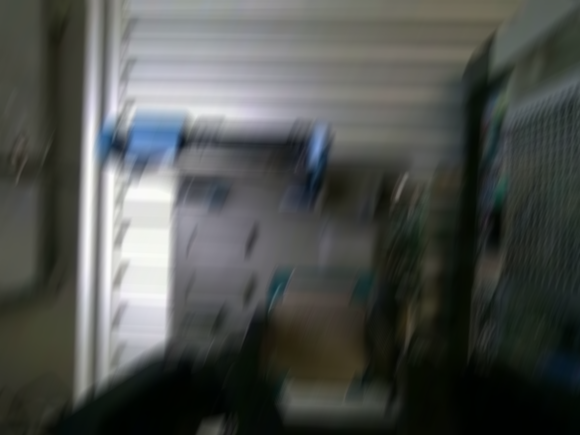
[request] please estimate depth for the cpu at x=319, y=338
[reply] 5 in
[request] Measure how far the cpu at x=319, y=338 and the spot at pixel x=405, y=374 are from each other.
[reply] 2 in
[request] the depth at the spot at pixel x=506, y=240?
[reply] 11 in
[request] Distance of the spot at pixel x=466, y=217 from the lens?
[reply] 12 in
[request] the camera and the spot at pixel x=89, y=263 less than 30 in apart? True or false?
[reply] true
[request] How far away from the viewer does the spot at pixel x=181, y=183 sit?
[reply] 11 in
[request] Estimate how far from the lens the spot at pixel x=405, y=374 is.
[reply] 4 in
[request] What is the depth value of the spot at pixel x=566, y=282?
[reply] 8 in
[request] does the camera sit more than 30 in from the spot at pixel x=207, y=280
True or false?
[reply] false
